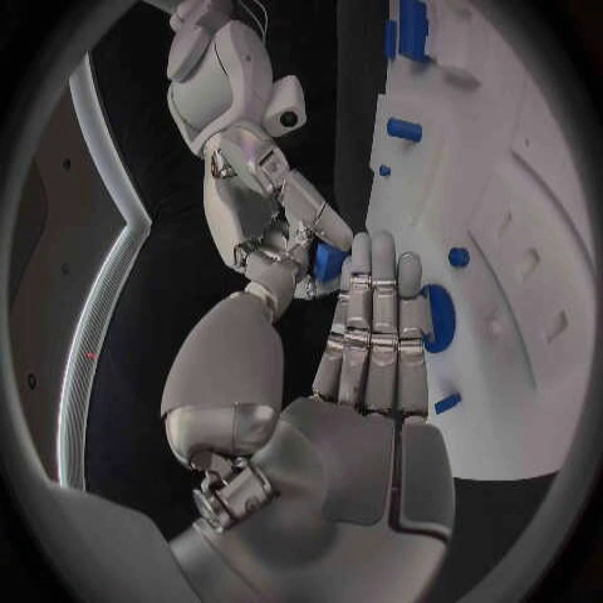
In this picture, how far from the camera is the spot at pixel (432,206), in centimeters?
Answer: Around 14.7 cm.
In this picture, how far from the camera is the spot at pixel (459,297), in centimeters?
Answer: Around 12.5 cm.
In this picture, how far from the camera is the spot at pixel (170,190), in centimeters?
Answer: Around 124.8 cm.
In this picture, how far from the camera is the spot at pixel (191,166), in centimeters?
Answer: Around 113.0 cm.
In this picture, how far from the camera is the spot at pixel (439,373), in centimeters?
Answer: Around 15.7 cm.
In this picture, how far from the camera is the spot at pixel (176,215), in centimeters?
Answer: Around 133.0 cm.
